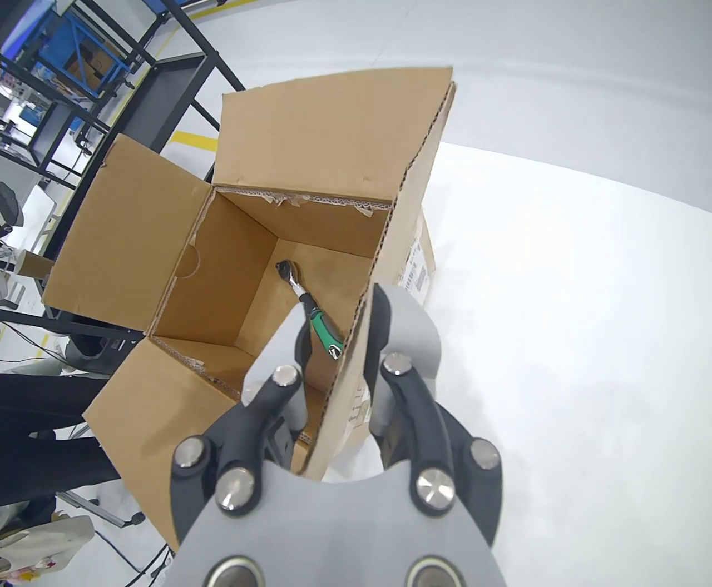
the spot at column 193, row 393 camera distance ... 26 centimeters.
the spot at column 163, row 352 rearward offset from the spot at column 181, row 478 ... 24 centimeters.
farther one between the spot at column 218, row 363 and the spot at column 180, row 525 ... The spot at column 218, row 363.
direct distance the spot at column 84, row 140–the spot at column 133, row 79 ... 82 centimeters.
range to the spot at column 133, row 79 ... 251 centimeters.
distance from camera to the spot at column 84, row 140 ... 234 centimeters.
